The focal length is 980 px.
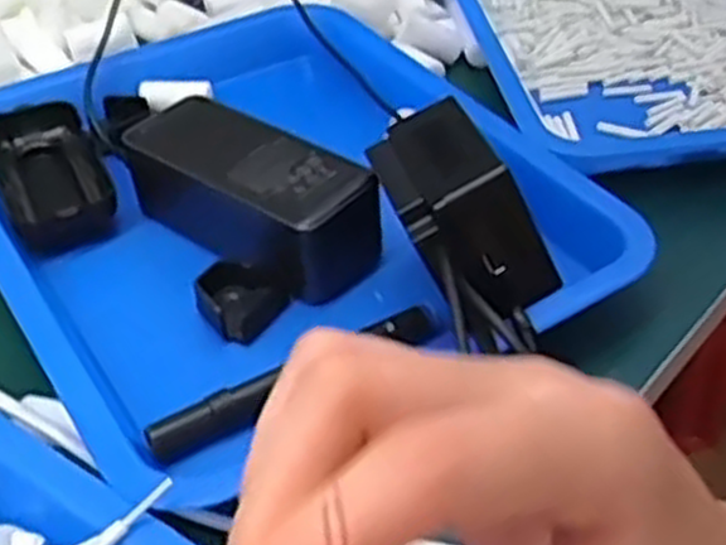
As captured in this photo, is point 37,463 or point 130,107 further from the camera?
point 130,107

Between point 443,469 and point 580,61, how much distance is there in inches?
19.96

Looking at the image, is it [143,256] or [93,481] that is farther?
[143,256]

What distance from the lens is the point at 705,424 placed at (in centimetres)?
134.4

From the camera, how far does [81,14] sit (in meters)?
0.651

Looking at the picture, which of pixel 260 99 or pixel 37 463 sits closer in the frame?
pixel 37 463

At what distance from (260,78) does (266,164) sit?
0.192 metres

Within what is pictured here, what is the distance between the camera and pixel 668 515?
0.175 m

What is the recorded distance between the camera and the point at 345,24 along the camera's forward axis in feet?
2.019

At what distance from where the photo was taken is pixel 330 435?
6.67 inches

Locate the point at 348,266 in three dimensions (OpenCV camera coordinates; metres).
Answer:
(-0.006, -0.003, 0.459)

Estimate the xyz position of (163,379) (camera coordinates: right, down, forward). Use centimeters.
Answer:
(-8.6, 4.6, 43.9)

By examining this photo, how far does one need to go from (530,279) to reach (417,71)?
20.5cm

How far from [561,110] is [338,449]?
0.444m

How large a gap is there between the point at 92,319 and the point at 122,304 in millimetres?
17

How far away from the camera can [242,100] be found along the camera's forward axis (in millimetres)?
646

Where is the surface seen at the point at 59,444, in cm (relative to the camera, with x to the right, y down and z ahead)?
(-11.3, 6.4, 38.2)

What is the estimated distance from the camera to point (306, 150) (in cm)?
47.0

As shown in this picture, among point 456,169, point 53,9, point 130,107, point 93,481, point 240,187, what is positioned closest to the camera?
point 93,481

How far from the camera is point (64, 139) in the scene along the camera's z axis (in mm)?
565

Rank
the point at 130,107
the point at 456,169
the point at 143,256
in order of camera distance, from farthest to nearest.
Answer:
the point at 130,107
the point at 143,256
the point at 456,169

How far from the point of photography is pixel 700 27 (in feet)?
2.067

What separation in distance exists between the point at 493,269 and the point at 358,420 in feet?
0.809
